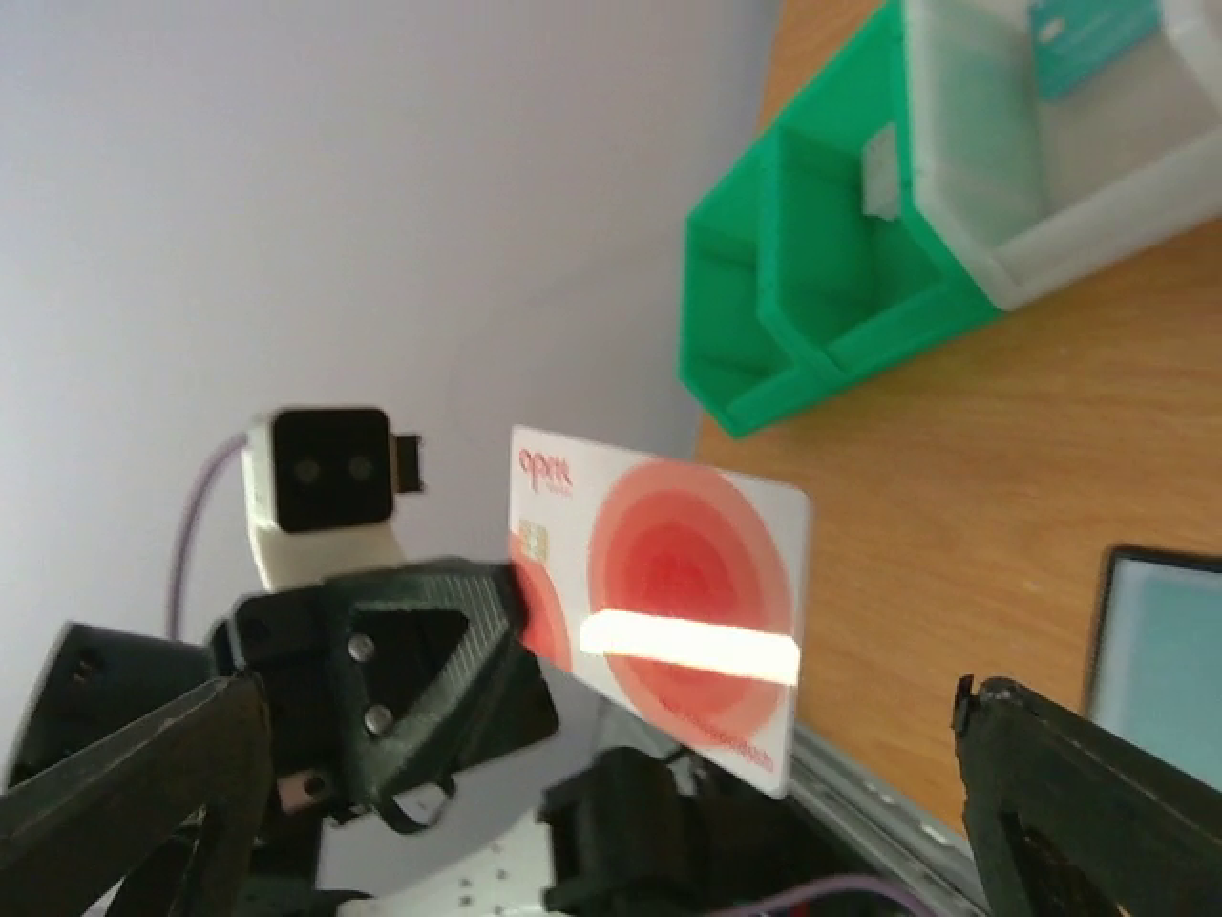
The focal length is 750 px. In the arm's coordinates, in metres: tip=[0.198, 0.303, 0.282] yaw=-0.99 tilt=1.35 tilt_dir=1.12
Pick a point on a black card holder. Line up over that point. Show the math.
Black card holder: at (1156, 633)
Where the gripper would land: right of the image
Offset right in the image ≈ -0.081 m
Offset up in the image ≈ 0.068 m
Image right, in the arm's axes = (cos(yaw), sin(yaw)) = (cos(-0.99), sin(-0.99)) = (0.549, -0.836)
Image up, in the arm's axes = (-sin(yaw), cos(yaw)) = (0.836, 0.549)
Move = offset right × image right + offset up × image up = -0.081 × (0.549, -0.836) + 0.068 × (0.836, 0.549) = (0.012, 0.105) m
Target = tip + move = (0.198, 0.303) + (0.012, 0.105) = (0.210, 0.408) m
Distance to move = √(0.012² + 0.105²) = 0.106 m
Lined up already (within 0.02 m)? 0.106 ≥ 0.02, so no
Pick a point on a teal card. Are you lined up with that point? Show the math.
Teal card: at (1089, 29)
Where the gripper would land: right of the image
Offset right in the image ≈ -0.002 m
Offset up in the image ≈ 0.330 m
Image right, in the arm's axes = (cos(yaw), sin(yaw)) = (cos(-0.99), sin(-0.99)) = (0.549, -0.836)
Image up, in the arm's axes = (-sin(yaw), cos(yaw)) = (0.836, 0.549)
Move = offset right × image right + offset up × image up = -0.002 × (0.549, -0.836) + 0.330 × (0.836, 0.549) = (0.275, 0.183) m
Target = tip + move = (0.198, 0.303) + (0.275, 0.183) = (0.473, 0.486) m
Distance to move = √(0.275² + 0.183²) = 0.330 m
Lined up (within 0.02 m)? 0.330 ≥ 0.02, so no
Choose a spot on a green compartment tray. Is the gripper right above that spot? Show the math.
Green compartment tray: at (764, 287)
Where the gripper would land: right of the image
Offset right in the image ≈ -0.185 m
Offset up in the image ≈ 0.303 m
Image right, in the arm's axes = (cos(yaw), sin(yaw)) = (cos(-0.99), sin(-0.99)) = (0.549, -0.836)
Image up, in the arm's axes = (-sin(yaw), cos(yaw)) = (0.836, 0.549)
Move = offset right × image right + offset up × image up = -0.185 × (0.549, -0.836) + 0.303 × (0.836, 0.549) = (0.152, 0.321) m
Target = tip + move = (0.198, 0.303) + (0.152, 0.321) = (0.350, 0.624) m
Distance to move = √(0.152² + 0.321²) = 0.355 m
Lined up (within 0.02 m)? 0.355 ≥ 0.02, so no
